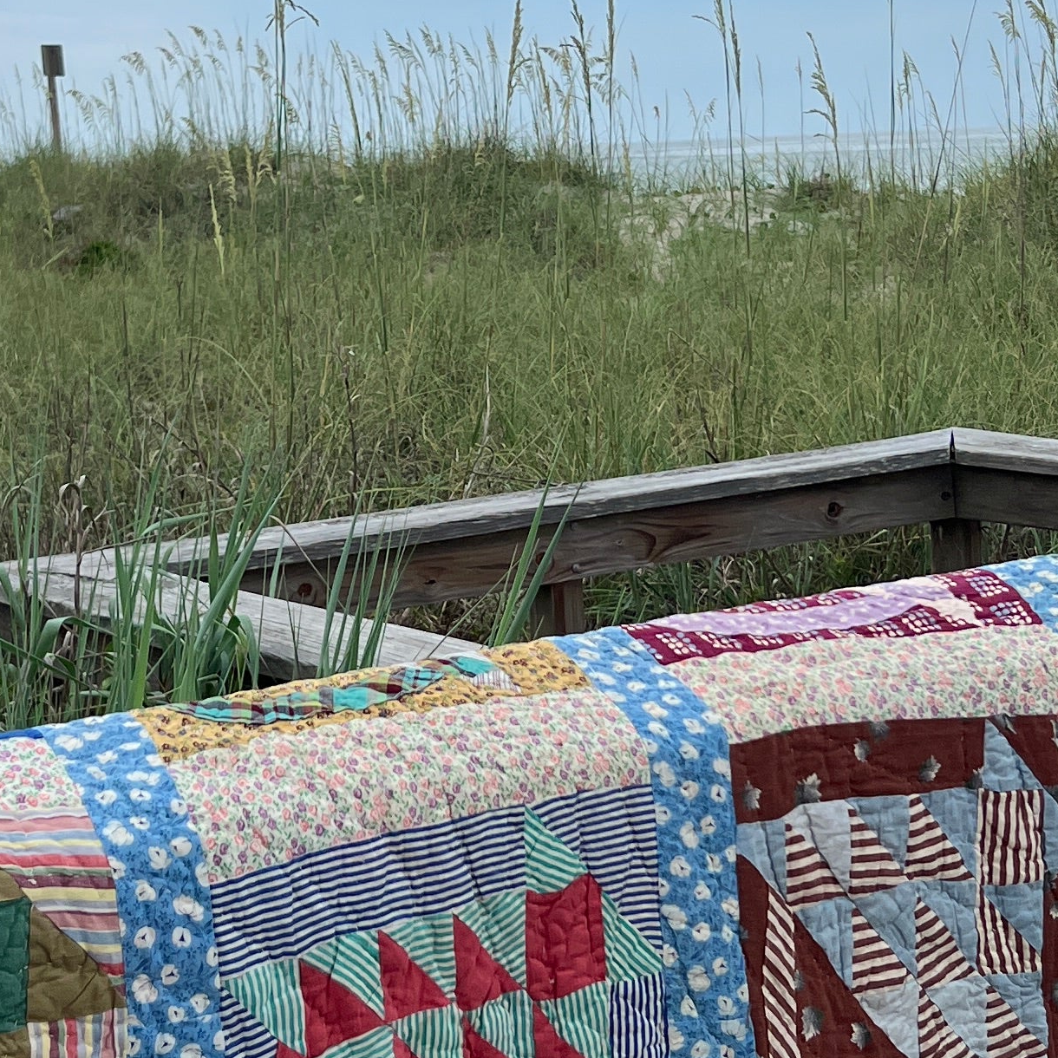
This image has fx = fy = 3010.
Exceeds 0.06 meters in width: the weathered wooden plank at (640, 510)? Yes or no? yes
